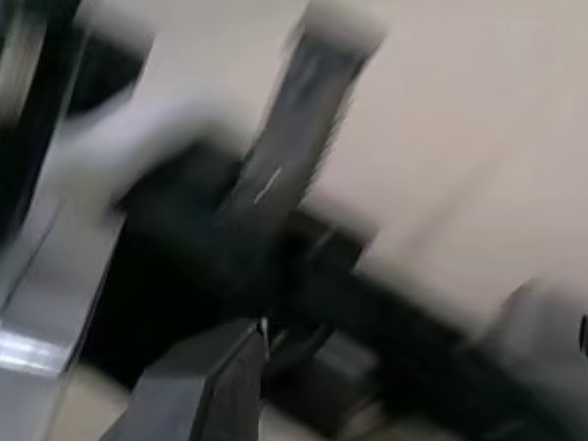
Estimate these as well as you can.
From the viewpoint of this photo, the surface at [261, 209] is 14.3 cm away.
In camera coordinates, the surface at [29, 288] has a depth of 11.4 cm.
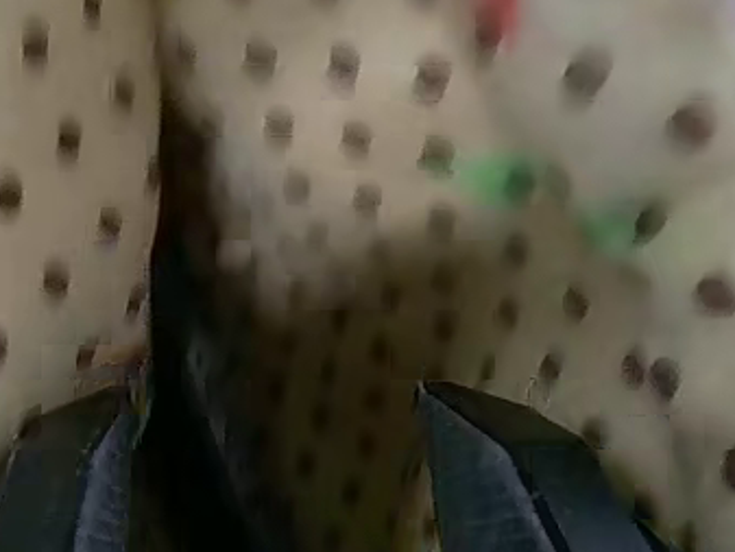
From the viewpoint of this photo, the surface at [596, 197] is 8.8 cm away.
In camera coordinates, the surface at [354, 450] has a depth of 12.5 cm.
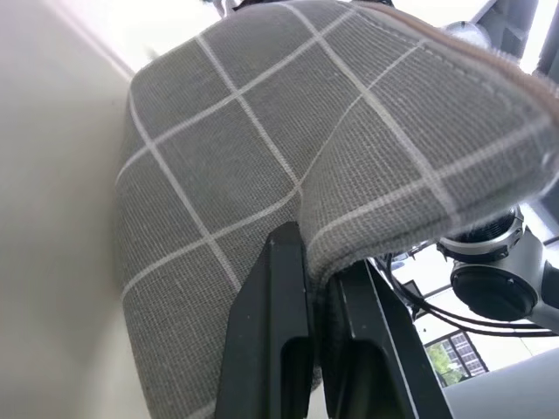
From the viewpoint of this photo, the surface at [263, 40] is 12.7 cm away.
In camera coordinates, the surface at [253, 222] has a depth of 10.1 cm.
